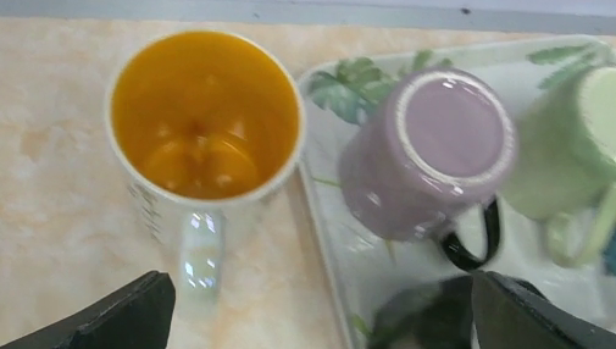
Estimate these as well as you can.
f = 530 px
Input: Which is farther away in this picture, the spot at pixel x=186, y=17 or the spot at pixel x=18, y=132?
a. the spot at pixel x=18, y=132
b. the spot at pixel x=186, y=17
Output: b.
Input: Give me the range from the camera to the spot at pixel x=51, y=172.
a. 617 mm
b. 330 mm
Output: b.
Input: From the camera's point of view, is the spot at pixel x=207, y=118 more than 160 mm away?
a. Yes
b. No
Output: a.
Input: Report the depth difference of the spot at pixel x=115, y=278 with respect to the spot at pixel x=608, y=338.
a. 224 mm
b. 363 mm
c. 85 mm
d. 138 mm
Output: a.
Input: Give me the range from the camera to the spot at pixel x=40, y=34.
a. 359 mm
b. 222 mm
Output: a.
